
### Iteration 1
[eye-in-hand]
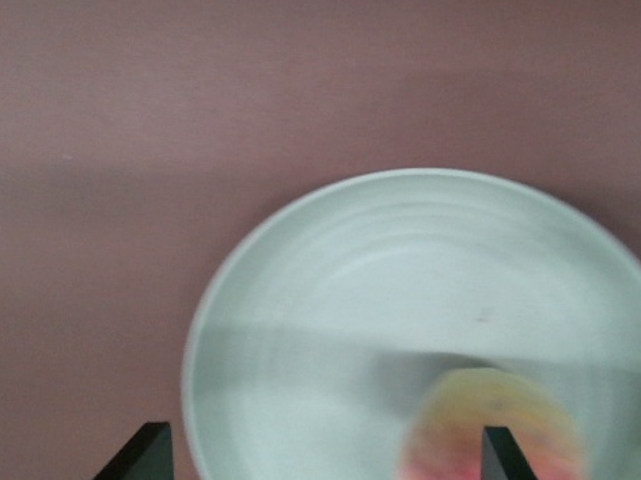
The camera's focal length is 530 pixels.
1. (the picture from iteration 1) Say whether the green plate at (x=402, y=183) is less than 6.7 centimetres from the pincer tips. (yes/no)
no

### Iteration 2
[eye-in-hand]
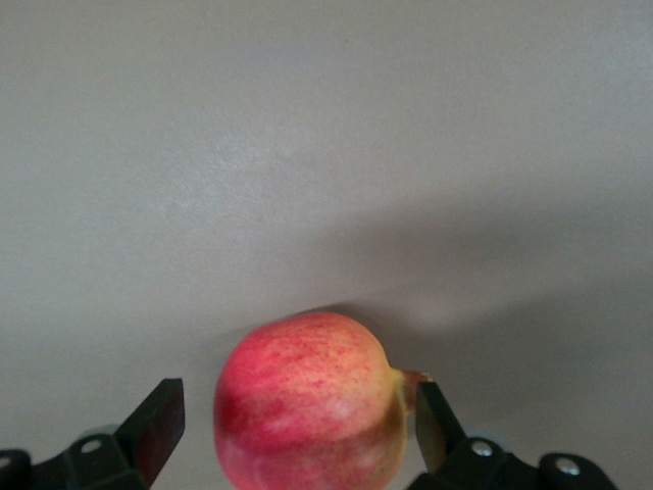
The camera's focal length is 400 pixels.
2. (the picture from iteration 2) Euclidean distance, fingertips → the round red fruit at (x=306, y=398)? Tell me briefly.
Around 3.4 centimetres, I'd say.
